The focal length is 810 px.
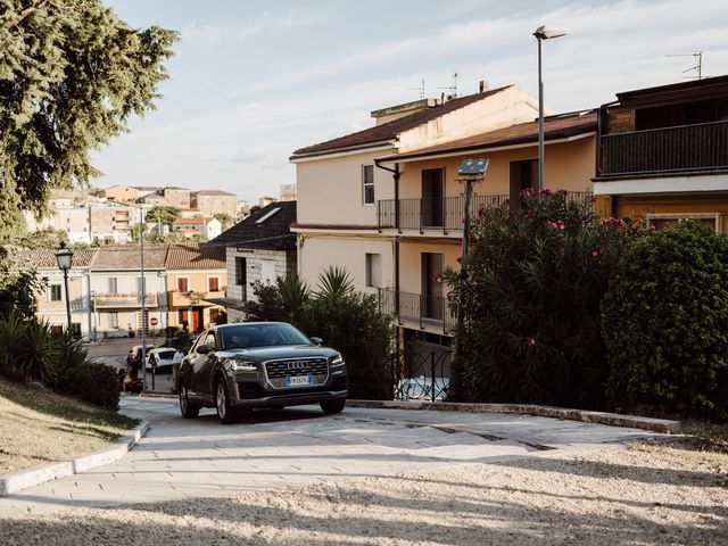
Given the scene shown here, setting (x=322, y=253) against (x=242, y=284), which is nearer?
(x=322, y=253)

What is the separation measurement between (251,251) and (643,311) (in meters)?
33.2

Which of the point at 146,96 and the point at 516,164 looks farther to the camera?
the point at 516,164

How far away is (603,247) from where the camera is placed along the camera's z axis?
12.6 metres

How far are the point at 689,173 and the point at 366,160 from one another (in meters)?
16.4

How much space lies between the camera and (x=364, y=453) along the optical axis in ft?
27.3

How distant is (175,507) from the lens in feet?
19.6

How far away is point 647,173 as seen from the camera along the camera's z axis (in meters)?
19.2

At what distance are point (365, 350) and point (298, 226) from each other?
2016cm

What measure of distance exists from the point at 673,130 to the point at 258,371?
1168 cm

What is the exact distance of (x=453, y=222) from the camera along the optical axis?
90.2 feet

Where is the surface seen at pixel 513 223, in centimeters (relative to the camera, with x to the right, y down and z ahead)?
(248, -82, 1346)

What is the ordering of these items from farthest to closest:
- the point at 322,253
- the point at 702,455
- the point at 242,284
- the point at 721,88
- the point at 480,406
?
1. the point at 242,284
2. the point at 322,253
3. the point at 721,88
4. the point at 480,406
5. the point at 702,455

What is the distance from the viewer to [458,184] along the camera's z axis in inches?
1116

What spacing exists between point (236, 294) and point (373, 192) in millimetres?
13471

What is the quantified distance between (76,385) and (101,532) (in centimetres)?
991

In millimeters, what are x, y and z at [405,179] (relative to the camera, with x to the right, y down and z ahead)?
(1575, -3560, 30859)

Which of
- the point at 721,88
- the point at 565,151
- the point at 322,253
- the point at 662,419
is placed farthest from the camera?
the point at 322,253

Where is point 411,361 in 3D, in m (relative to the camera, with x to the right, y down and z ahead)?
(1.13, 2.12, 19.53)

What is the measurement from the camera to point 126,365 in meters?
51.7

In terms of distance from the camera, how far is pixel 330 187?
3522 centimetres

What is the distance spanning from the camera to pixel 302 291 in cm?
2036

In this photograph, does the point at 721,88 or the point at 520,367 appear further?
the point at 721,88
